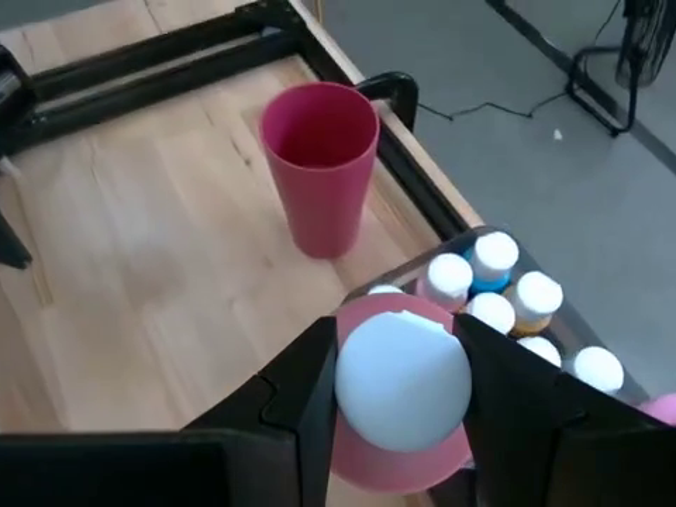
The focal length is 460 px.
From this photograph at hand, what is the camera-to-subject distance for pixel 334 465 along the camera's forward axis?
103 millimetres

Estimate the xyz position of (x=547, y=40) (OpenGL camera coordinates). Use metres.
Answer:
(0.878, 0.896, -1.869)

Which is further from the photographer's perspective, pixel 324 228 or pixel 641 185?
pixel 641 185

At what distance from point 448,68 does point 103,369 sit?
5.771 ft

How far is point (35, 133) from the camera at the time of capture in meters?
0.447

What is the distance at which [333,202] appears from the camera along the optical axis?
0.311 m

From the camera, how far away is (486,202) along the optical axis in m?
1.468

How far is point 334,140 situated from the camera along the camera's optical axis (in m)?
0.336

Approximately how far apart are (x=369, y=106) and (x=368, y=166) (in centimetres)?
4.0

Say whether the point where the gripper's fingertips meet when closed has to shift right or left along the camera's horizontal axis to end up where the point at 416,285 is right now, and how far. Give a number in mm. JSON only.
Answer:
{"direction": "right", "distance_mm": 35}

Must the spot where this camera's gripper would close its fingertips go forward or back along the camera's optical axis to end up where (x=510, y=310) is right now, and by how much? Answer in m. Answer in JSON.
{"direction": "forward", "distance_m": 0.151}

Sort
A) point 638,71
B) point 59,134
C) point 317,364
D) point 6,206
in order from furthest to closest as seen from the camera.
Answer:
point 638,71, point 59,134, point 6,206, point 317,364

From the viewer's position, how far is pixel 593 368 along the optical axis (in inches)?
9.51

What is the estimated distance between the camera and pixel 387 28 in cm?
189.3

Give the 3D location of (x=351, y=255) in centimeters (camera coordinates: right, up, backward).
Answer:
(1.2, -0.2, -39.5)

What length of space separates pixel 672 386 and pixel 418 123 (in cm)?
112.4

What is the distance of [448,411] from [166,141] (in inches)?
17.28

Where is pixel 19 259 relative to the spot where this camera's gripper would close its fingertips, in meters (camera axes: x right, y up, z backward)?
(-0.195, 0.016, -0.155)

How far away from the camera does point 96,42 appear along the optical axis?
1.705ft

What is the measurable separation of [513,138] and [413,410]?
169.1 cm

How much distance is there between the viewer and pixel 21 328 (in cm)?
36.3

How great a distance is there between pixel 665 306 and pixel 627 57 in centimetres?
82.0

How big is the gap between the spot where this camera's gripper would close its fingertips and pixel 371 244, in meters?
0.294

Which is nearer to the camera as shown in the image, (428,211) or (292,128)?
(292,128)

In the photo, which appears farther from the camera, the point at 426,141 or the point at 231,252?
the point at 426,141

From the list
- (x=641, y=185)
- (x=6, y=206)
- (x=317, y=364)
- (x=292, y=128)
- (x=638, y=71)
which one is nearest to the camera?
(x=317, y=364)

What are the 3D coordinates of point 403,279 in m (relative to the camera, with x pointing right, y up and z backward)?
(0.043, -0.017, -0.297)
